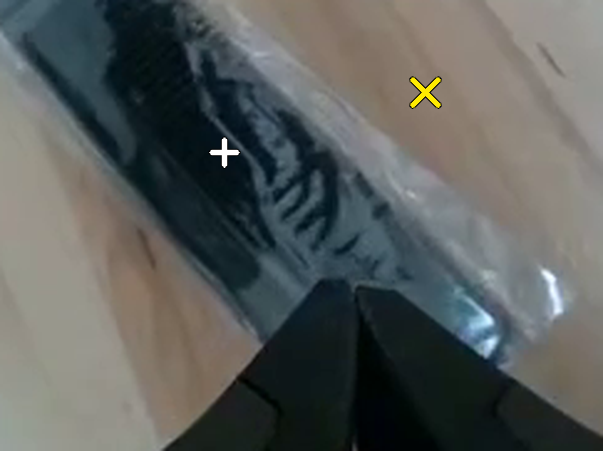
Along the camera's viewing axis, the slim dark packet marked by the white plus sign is 133 millimetres out.
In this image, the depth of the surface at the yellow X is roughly 127 millimetres.
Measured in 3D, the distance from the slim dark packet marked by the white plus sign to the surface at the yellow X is 34 millimetres.
